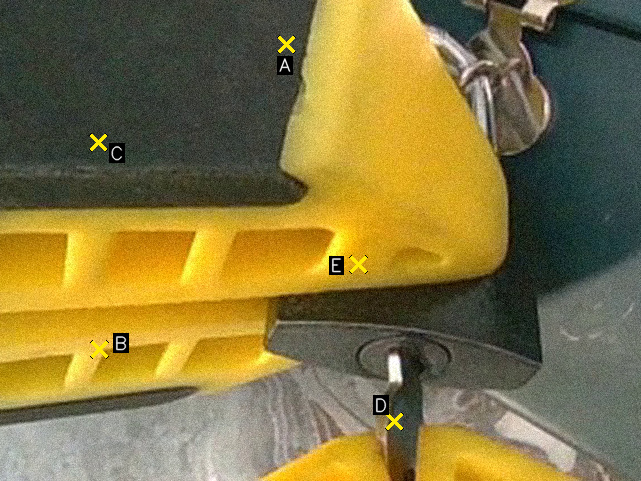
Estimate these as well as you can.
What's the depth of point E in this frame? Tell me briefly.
Its depth is about 0.093 metres.

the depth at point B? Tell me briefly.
Point B sits about 0.104 metres away.

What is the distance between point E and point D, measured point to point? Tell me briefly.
Straight line: 0.017 metres.

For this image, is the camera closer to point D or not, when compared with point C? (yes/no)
no

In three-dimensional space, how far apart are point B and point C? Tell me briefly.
roughly 0.040 metres

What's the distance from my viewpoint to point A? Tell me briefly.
It's 0.081 metres away.

